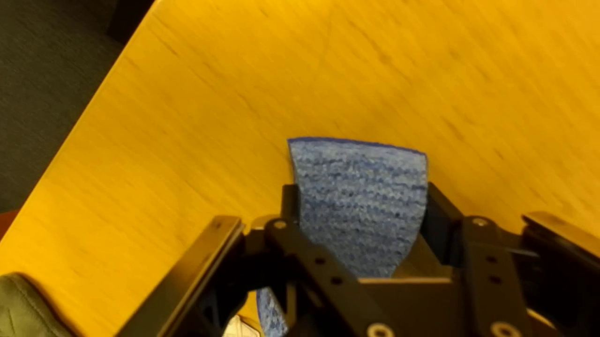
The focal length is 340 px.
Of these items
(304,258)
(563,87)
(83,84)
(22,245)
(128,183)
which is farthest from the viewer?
(83,84)

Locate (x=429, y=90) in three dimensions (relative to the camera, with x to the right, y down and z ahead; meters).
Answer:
(0.059, -0.036, 0.156)

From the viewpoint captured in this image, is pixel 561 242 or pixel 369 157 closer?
pixel 561 242

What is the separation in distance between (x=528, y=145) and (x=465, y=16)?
0.220 ft

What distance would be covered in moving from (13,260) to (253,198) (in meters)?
0.164

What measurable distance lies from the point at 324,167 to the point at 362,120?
0.099 ft

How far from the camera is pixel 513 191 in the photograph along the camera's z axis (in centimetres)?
17.0

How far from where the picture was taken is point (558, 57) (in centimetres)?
14.6

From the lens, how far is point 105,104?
6.92 inches

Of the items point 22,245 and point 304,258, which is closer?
point 304,258

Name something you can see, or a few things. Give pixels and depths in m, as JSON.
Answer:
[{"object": "blue sponge", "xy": [361, 173], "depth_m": 0.155}]

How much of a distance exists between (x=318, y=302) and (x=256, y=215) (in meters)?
0.106

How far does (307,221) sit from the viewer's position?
6.31 inches

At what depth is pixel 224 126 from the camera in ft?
0.566

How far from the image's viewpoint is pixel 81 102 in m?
1.027

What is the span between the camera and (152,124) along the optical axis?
0.579ft

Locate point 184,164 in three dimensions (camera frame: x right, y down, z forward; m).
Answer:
(-0.062, -0.003, 0.182)

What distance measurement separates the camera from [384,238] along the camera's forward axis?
0.160 metres
